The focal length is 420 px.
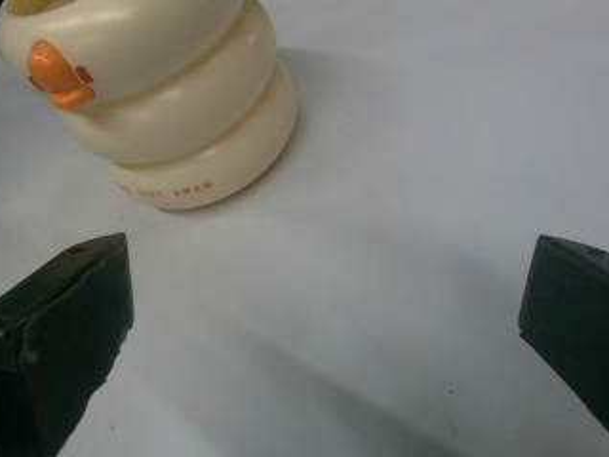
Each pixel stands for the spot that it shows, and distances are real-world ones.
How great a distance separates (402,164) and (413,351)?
3.20 inches

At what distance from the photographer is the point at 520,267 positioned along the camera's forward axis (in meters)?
0.142

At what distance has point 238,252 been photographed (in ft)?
0.586

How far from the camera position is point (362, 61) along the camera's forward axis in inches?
9.06

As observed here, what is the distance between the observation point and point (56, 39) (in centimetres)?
12.5

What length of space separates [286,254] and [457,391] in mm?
80

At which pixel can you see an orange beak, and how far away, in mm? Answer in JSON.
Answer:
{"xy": [58, 79], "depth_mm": 128}

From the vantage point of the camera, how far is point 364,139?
0.641 feet

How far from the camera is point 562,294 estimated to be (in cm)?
7.7

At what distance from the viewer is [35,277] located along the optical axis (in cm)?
6.9

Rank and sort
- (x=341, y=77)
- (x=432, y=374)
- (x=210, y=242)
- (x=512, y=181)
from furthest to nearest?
(x=341, y=77), (x=210, y=242), (x=512, y=181), (x=432, y=374)

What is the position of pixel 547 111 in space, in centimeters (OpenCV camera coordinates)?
(10.1, -4.9, 17.6)

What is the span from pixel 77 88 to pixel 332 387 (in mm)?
130

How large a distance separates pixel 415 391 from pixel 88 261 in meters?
0.102

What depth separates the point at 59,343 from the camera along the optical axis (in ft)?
0.208

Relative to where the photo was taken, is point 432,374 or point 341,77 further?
point 341,77

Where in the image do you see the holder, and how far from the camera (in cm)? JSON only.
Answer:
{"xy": [157, 105], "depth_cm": 14.8}

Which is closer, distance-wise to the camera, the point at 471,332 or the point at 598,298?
the point at 598,298

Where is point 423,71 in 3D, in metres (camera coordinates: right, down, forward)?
(0.060, -0.079, 0.211)
